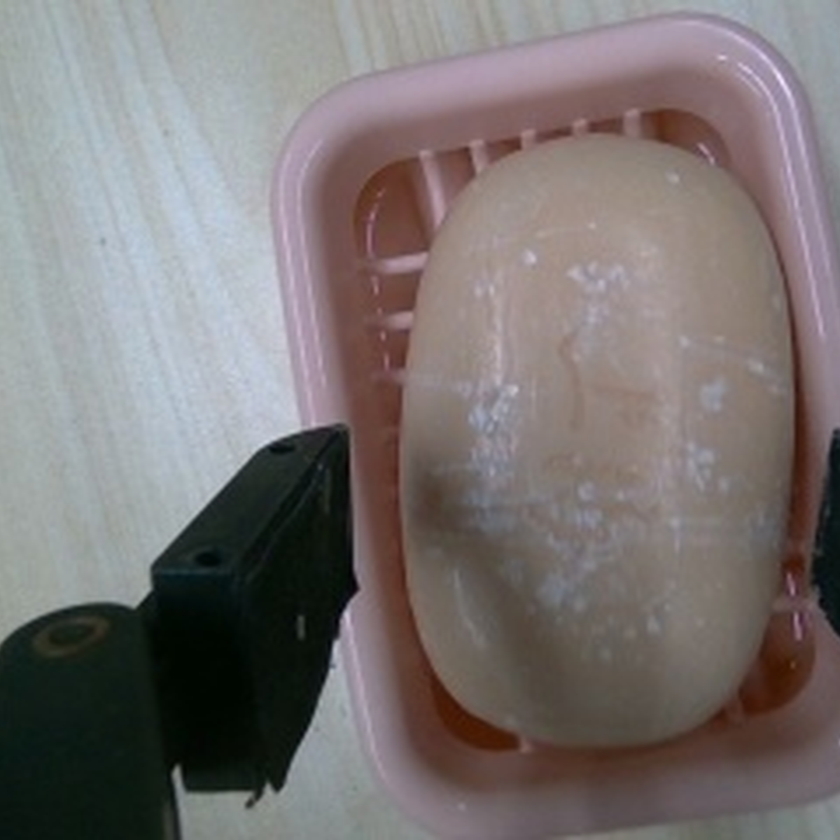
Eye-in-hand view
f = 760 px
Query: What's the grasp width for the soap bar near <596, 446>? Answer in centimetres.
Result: The estimated width of the soap bar near <596, 446> is 4.8 centimetres.
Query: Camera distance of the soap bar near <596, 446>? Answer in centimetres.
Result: Measured from the camera, the soap bar near <596, 446> is 8.9 centimetres away.
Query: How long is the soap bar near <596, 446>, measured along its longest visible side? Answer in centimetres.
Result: The estimated length of the soap bar near <596, 446> is 7.8 centimetres.
